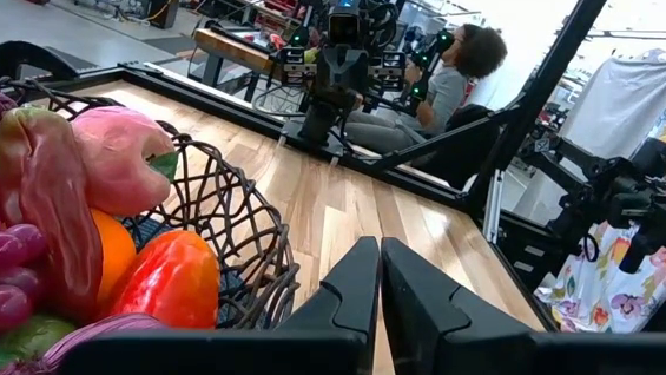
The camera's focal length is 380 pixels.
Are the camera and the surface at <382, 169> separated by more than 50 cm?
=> Yes.
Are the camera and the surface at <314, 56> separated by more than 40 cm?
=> Yes.
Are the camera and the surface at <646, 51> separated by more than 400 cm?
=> No.
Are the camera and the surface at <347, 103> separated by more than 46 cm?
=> Yes.
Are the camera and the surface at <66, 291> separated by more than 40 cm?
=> No.
